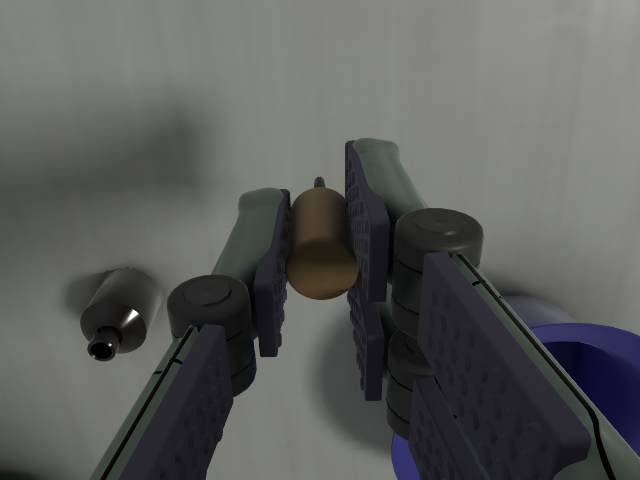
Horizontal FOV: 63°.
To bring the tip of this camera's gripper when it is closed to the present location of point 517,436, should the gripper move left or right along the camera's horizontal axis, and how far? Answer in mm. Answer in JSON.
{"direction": "right", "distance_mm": 22}

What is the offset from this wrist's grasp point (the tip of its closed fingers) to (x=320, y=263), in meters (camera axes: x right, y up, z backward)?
(0.000, -0.003, 0.011)

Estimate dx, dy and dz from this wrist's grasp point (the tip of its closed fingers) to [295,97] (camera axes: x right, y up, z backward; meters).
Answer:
(-0.010, 0.063, -0.094)

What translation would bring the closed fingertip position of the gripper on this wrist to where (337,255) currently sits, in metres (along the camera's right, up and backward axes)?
(0.004, -0.002, 0.012)

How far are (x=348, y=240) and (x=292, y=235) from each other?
0.014 m

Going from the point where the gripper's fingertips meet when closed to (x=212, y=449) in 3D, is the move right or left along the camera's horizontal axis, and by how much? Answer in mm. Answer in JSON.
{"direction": "left", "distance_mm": 17}

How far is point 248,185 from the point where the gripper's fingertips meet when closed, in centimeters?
12.0

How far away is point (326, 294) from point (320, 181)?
0.170 ft

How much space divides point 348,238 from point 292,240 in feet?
0.043

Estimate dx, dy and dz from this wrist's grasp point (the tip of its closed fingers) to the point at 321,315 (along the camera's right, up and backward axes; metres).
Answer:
(0.001, -0.038, -0.147)

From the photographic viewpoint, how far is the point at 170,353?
88 millimetres

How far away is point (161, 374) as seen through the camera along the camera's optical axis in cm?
7.9

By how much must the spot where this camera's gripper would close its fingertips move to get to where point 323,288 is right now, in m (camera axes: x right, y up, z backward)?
(0.001, -0.009, 0.008)

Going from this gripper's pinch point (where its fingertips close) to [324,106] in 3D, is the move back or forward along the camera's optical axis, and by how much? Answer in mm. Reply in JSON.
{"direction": "forward", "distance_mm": 96}

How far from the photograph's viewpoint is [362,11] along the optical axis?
0.686 ft

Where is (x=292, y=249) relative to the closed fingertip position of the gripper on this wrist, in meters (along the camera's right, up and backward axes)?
(-0.006, 0.000, 0.012)

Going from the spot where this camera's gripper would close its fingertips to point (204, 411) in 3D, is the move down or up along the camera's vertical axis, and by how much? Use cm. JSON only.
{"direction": "down", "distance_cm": 2.4}

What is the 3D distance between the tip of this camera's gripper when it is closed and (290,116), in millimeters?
113

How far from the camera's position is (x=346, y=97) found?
0.738ft

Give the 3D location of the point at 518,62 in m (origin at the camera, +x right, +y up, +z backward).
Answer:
(0.083, 0.074, -0.219)
